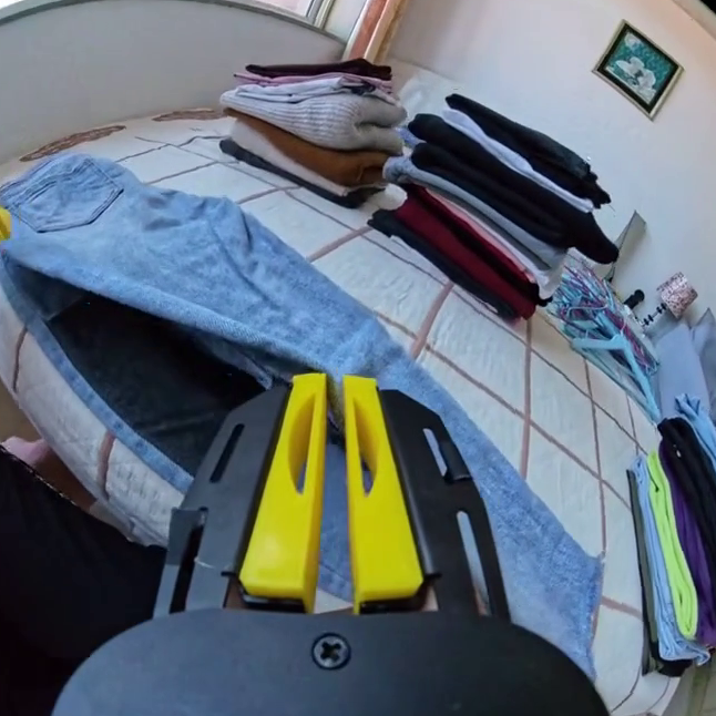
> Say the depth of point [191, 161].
609 mm
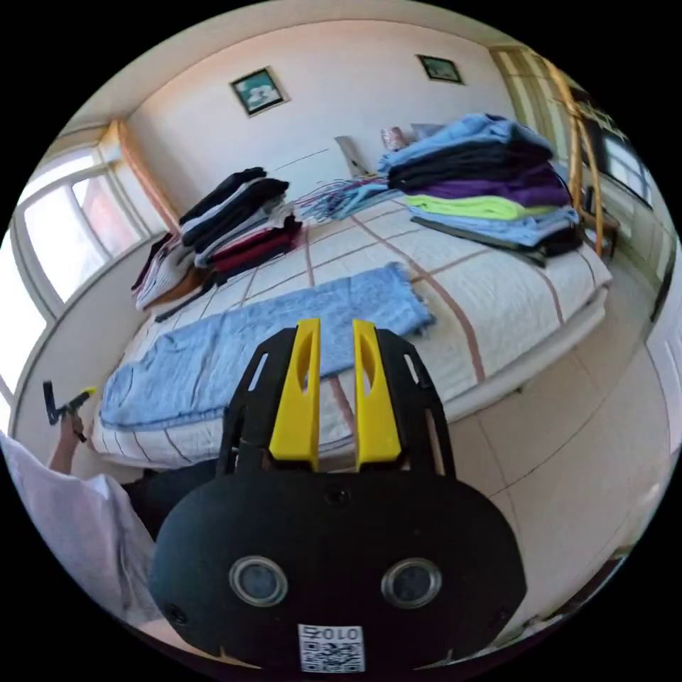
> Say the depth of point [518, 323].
230 mm
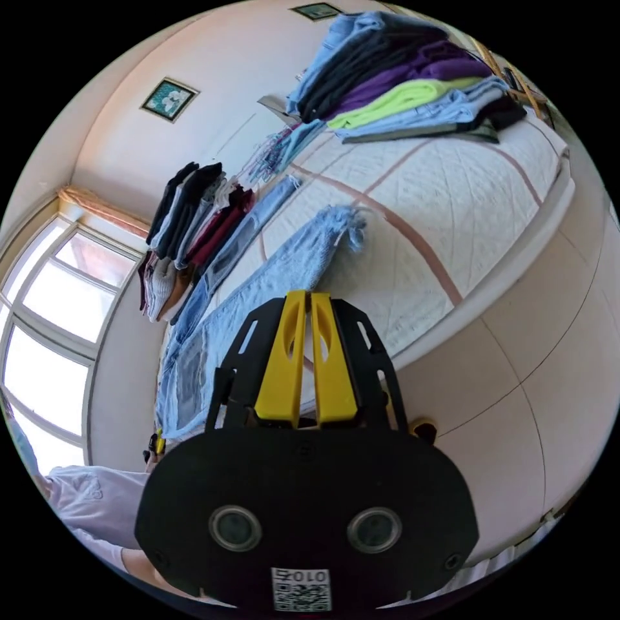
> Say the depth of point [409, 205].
176 mm
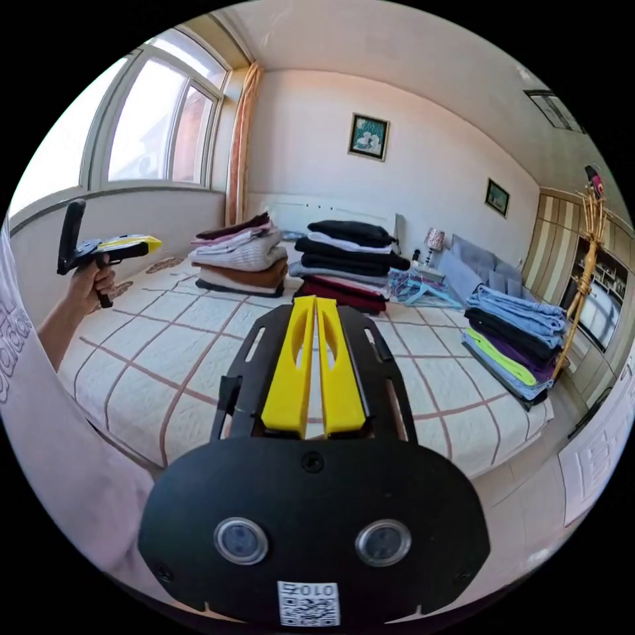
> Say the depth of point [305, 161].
1614 mm
